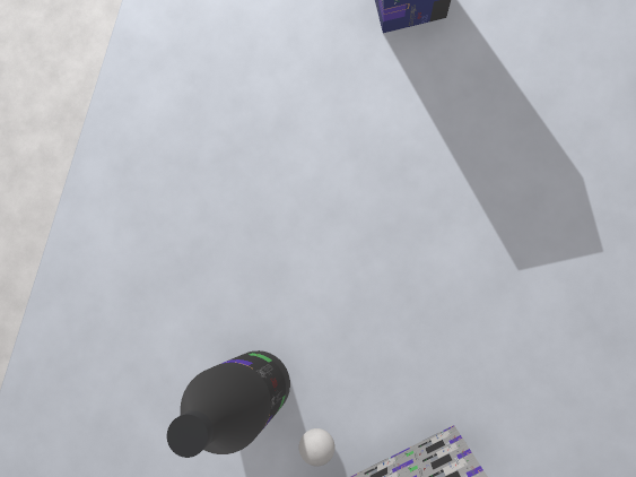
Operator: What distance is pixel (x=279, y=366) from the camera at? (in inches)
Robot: Approx. 29.7in.
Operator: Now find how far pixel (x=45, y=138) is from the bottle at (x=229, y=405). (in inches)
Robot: Approx. 54.8in.
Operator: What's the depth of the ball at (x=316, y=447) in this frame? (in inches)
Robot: Approx. 29.1in.
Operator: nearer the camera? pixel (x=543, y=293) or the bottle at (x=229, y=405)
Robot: The bottle at (x=229, y=405).
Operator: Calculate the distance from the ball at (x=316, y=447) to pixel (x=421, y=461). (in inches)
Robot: Approx. 4.7in.
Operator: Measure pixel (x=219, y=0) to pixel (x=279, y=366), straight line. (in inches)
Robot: Approx. 17.7in.
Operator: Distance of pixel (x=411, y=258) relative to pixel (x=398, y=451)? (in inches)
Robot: Approx. 8.5in.
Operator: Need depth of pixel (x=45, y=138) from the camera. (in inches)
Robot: Approx. 68.5in.
